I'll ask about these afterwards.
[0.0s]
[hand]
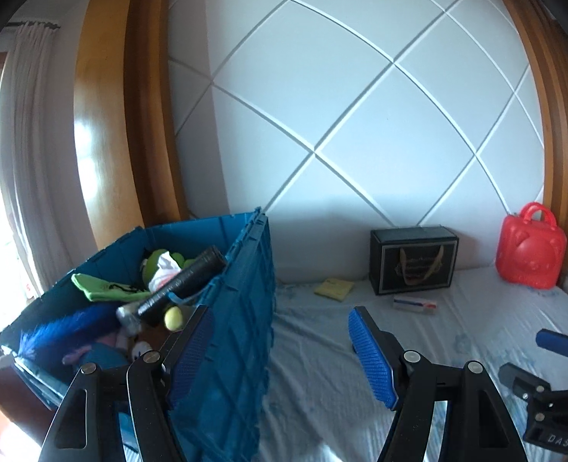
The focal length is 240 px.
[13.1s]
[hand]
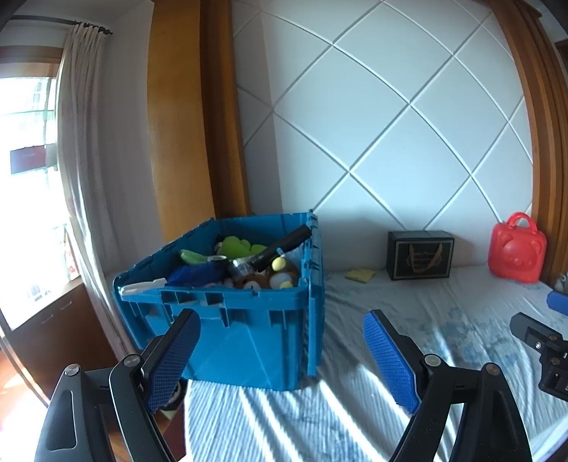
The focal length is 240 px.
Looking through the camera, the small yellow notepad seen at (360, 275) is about 95 centimeters away.
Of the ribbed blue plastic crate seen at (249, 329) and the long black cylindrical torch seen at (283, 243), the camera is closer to the ribbed blue plastic crate.
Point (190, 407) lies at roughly 40 centimeters from the camera.
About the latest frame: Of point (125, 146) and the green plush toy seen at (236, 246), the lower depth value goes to the green plush toy seen at (236, 246).
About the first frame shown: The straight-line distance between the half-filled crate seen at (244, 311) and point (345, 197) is 54 centimeters.
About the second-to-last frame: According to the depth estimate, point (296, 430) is 31 centimeters from the camera.
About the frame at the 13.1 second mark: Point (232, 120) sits 86 centimeters from the camera.
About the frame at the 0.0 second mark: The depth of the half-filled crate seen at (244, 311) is 28 centimeters.
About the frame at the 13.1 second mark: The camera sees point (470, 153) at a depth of 78 centimeters.
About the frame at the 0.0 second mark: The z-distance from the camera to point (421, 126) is 61 centimeters.
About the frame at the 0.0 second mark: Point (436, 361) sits 39 centimeters from the camera.
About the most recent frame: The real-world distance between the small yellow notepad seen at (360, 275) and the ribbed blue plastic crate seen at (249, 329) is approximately 69 centimeters.
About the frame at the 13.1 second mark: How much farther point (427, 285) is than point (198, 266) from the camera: 35 centimeters.
